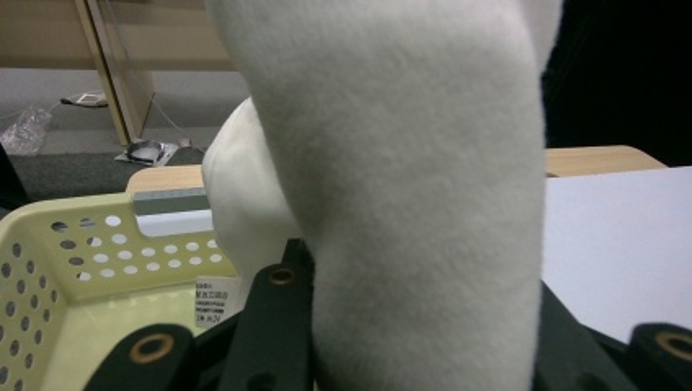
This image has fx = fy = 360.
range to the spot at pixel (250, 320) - 0.071 meters.
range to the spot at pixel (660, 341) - 0.066 meters.
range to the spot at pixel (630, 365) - 0.068 meters.
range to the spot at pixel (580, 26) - 1.223 meters.
